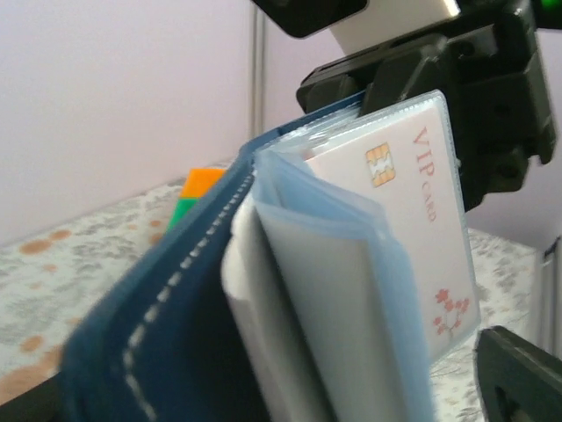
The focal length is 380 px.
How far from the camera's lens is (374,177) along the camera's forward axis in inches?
3.99

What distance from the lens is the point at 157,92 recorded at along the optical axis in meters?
0.735

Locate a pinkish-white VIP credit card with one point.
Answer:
(407,211)

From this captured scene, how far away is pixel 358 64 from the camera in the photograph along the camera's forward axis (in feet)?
0.476

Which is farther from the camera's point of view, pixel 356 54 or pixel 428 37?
pixel 356 54

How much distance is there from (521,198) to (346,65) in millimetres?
704

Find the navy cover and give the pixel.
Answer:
[161,309]

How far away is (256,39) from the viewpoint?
0.889 metres

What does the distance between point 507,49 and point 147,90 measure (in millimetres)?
696

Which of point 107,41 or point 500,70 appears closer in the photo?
point 500,70

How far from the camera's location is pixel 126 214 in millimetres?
705

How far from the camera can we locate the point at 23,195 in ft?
1.980

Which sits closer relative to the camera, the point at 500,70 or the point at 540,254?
the point at 500,70

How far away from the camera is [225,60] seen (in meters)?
0.848

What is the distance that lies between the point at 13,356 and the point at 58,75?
1.280ft

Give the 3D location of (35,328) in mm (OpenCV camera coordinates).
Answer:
(-283, 136, 465)

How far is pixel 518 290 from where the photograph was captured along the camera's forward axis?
54.8 cm

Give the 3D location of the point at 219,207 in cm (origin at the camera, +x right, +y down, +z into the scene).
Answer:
(-1.1, -0.1, 6.9)

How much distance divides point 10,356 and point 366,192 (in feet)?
1.574
